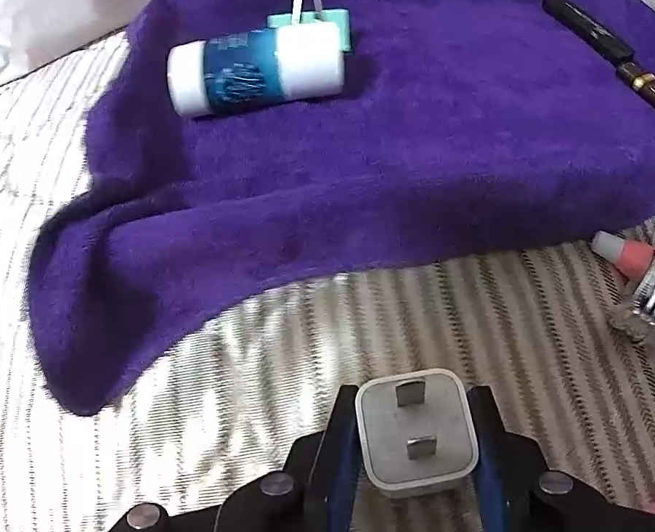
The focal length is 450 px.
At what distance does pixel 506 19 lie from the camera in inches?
9.78

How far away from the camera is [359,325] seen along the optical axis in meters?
0.144

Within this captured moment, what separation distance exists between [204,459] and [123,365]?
41 millimetres

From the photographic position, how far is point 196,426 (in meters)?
0.130

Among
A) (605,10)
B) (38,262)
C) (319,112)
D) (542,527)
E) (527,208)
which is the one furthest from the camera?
(605,10)

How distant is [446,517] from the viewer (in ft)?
0.353

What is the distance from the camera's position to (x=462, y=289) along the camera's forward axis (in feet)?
0.485

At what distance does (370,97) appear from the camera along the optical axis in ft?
0.656

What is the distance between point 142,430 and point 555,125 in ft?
0.707

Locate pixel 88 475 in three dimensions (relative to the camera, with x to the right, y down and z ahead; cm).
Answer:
(-8.4, 6.7, 12.2)

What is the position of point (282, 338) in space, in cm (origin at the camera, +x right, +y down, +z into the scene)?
(-1.5, 2.3, 14.4)

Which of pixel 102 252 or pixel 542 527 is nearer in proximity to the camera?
pixel 542 527

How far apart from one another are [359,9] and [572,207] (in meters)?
0.198

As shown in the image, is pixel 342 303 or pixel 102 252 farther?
pixel 342 303

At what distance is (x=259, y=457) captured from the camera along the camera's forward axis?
12.3cm

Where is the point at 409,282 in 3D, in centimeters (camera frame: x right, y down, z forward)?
(2.8, 0.6, 15.1)

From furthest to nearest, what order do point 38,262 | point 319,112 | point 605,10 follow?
1. point 605,10
2. point 319,112
3. point 38,262

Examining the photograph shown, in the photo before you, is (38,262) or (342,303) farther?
(342,303)

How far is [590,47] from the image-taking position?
0.230 m

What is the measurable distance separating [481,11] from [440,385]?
0.871ft

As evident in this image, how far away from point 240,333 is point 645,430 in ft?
0.459

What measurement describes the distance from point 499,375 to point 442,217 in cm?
5.3

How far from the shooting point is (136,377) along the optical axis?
0.139 metres
